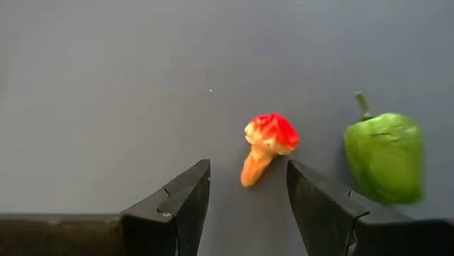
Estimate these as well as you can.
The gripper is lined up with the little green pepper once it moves five centimetres to the right and two centimetres up.
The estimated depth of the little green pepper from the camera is nine centimetres.
